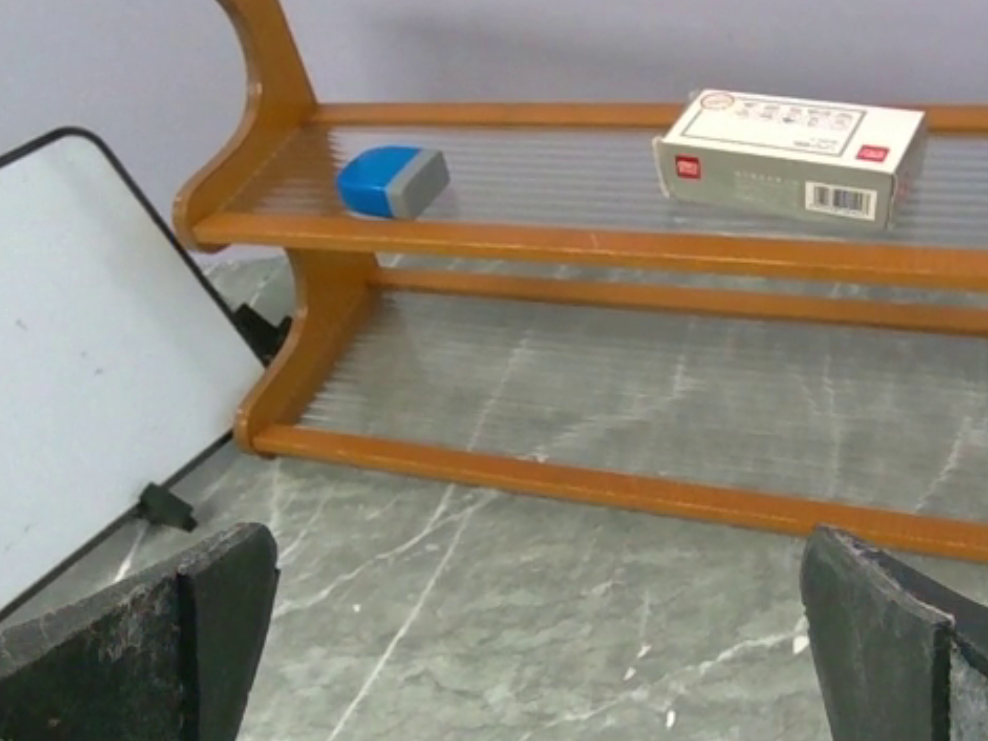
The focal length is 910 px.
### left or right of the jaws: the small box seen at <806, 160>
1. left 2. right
2

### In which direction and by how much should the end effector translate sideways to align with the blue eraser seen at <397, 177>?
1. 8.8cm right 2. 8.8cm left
2

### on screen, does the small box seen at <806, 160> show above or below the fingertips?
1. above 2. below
1

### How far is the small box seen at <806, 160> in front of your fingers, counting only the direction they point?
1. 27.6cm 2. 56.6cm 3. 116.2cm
1

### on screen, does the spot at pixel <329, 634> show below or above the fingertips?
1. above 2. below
2

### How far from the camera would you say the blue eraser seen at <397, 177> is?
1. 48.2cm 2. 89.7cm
1

